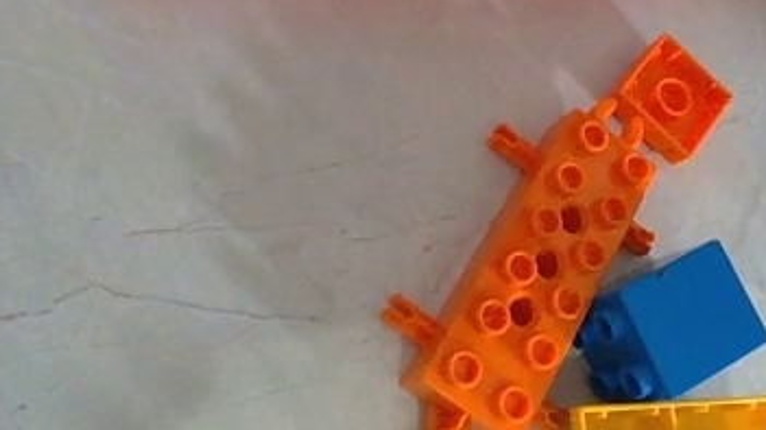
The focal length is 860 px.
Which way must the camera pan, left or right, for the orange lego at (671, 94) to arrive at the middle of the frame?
Right.
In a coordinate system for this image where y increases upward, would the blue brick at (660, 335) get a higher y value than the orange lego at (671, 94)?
No.
